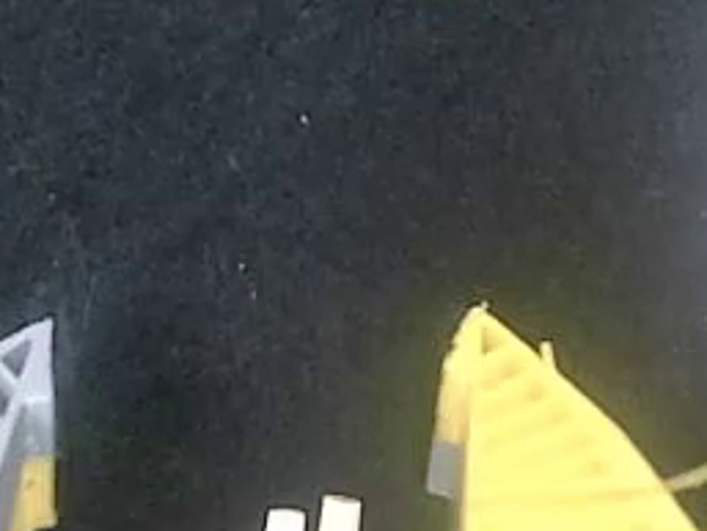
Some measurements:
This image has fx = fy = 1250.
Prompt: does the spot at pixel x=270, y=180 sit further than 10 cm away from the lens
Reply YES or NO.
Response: YES

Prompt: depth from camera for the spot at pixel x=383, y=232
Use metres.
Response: Roughly 0.160 m.

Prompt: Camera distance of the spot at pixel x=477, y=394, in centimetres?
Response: Looks like 12.3 cm.

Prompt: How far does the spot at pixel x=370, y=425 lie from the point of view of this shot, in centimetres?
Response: Approximately 15.8 cm.

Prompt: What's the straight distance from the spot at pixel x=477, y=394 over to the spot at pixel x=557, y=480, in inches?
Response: ~0.6 in

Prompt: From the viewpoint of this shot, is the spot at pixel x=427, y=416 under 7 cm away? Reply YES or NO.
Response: NO

